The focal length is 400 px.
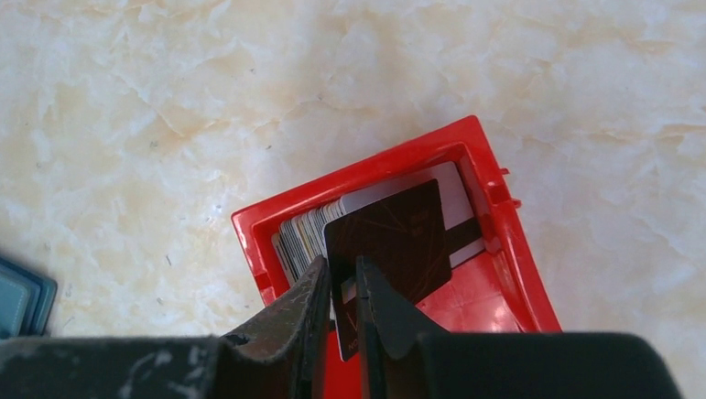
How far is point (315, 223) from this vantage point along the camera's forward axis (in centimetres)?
18.9

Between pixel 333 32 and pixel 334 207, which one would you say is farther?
pixel 333 32

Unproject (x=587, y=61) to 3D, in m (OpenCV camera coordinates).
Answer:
(0.134, -0.079, 0.225)

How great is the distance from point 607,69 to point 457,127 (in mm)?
124

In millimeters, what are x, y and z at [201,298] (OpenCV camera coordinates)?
(-107, 70, 278)

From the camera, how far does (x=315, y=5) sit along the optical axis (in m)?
0.255

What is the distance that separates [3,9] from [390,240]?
35.1 centimetres

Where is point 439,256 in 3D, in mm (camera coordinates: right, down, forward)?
(39, 26, 180)

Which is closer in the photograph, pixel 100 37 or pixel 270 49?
pixel 270 49

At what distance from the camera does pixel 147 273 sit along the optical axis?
0.939 feet

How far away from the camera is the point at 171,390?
3.1 cm

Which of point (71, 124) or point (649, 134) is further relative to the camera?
point (71, 124)

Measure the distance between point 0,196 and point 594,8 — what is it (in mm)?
436

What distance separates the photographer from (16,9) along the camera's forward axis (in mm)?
299

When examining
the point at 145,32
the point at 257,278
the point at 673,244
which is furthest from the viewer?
the point at 145,32

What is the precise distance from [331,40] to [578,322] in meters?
0.229

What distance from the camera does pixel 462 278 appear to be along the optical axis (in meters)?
0.240

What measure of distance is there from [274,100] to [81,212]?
0.172 metres

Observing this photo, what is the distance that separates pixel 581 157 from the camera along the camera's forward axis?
0.228 meters

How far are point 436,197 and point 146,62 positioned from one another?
0.230 m

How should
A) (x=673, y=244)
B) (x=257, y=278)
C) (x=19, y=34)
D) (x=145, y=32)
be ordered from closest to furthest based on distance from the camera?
(x=257, y=278), (x=673, y=244), (x=145, y=32), (x=19, y=34)

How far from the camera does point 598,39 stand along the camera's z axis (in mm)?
224

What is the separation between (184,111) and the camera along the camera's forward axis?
275 millimetres
